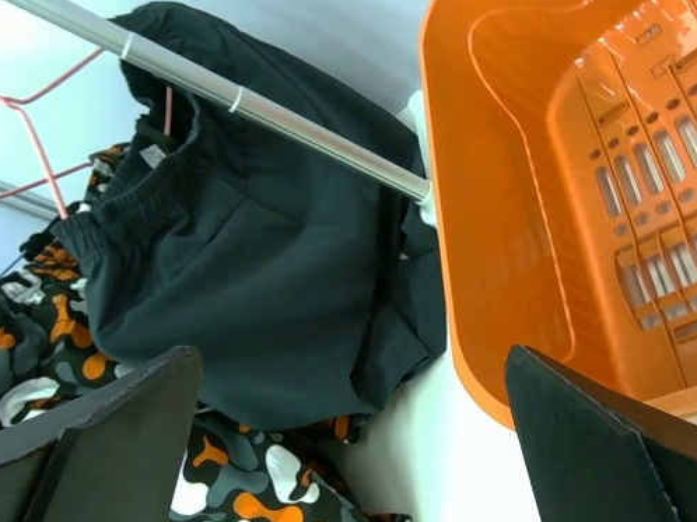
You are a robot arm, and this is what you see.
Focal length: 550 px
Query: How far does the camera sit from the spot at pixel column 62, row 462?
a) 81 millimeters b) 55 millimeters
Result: a
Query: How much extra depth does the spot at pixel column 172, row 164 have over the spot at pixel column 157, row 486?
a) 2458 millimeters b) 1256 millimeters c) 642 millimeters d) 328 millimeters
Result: d
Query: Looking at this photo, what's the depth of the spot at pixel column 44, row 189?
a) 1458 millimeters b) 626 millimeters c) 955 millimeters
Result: c
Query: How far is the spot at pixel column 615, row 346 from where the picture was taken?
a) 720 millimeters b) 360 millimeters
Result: b
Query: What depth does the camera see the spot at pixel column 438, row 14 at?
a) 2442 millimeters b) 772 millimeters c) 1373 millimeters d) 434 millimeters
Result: d
